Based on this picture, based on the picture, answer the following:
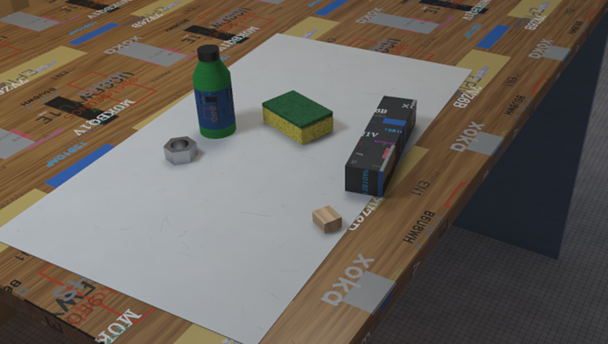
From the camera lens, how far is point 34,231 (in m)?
0.820

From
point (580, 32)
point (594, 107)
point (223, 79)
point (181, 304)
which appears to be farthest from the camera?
point (594, 107)

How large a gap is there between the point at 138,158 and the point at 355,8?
62.7 cm

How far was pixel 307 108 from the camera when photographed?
97.7cm

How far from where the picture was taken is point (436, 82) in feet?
3.605

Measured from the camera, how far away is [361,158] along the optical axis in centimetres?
85.1

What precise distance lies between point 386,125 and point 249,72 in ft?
1.085

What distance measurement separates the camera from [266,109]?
99.5 centimetres

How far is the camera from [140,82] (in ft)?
3.748

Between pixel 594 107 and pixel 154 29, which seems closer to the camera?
pixel 154 29

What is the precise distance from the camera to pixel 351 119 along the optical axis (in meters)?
1.011

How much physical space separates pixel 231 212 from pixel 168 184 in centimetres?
10.9

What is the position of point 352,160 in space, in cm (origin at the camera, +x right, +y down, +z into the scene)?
(5.9, -1.4, 84.8)

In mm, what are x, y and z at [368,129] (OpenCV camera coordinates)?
(85, -56, 909)

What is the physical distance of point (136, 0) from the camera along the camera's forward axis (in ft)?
4.813

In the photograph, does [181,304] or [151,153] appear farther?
[151,153]

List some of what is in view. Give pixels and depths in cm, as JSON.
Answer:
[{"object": "box", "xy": [381, 147], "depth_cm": 87.1}, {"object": "sponge", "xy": [297, 117], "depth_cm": 95.8}]

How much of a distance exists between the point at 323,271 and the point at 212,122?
319mm
